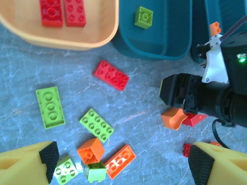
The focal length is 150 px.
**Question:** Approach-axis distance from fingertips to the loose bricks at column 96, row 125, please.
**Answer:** 154mm.

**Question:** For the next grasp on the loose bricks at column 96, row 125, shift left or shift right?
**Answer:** Left.

